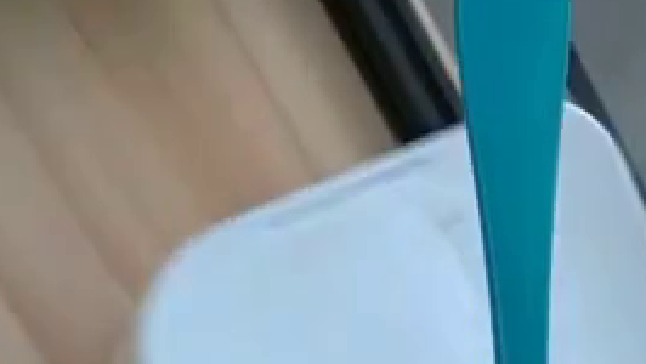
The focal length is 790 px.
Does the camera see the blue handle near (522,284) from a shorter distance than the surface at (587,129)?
yep
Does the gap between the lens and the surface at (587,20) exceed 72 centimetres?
yep
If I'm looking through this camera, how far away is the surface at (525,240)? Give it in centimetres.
About 11.2 centimetres from the camera.
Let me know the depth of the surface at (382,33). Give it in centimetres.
26.4 centimetres from the camera.
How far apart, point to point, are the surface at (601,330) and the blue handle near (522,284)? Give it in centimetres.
10.3 centimetres
